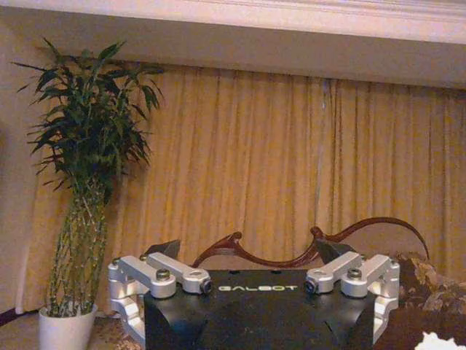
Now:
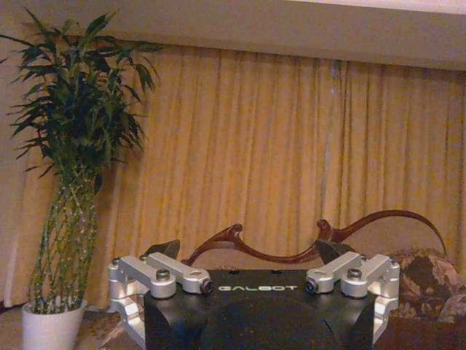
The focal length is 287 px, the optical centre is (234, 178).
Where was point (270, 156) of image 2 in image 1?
[266, 168]
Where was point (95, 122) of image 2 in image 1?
[105, 140]
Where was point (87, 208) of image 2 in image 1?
[97, 219]
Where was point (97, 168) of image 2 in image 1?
[107, 181]
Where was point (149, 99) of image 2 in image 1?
[154, 117]
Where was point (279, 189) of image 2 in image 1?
[275, 198]
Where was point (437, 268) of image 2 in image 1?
[418, 270]
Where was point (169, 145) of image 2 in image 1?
[172, 158]
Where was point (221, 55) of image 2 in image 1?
[220, 75]
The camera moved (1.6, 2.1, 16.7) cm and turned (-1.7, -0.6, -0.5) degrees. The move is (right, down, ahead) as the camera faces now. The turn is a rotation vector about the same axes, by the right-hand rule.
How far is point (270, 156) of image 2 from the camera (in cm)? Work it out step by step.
Match in image 1: (266, 168)
Lens distortion: small
Corrected for the turn = (266, 168) rotated by (1.7, 0.6, 0.5) degrees = (269, 160)
Parallax in y = 160 − 156 = 4 px, too small to triangulate
Depth by eye ≈ 242.5 cm
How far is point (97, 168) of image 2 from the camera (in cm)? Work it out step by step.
Match in image 1: (107, 181)
Lens distortion: small
Corrected for the turn = (107, 181) rotated by (1.7, 0.6, 0.5) degrees = (111, 171)
Parallax in x = 111 − 97 = 14 px
Pixels from centre = 111 − 234 = -123 px
Depth = (focal length × move right − pixels from centre × move ahead) ÷ parallax = (287 × 1.6 − (-123) × 16.7) ÷ 14 = (459.2 − (-2054.1)) ÷ 14 = 2513.3 ÷ 14 = 179.5 cm
